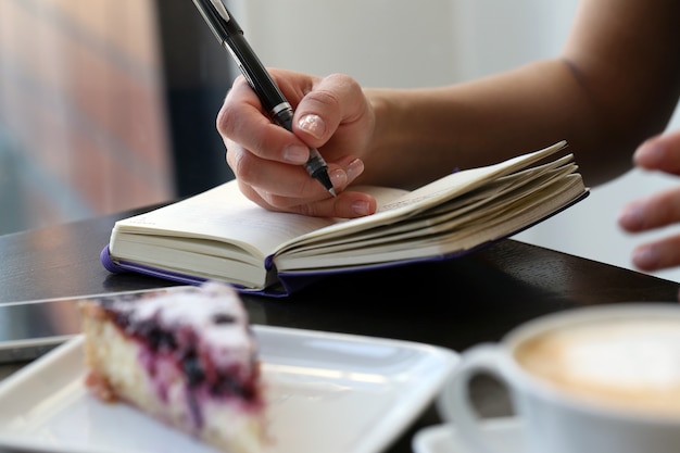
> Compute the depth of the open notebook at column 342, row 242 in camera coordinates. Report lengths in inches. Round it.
24 in
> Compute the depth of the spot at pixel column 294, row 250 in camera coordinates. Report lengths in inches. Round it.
24 in
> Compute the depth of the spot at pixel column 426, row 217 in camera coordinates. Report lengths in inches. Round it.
23 in
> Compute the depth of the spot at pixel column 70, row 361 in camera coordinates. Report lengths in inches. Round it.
22 in
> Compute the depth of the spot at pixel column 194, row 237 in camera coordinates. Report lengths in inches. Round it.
26 in
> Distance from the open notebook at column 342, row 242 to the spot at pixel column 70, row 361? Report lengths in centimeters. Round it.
14 cm
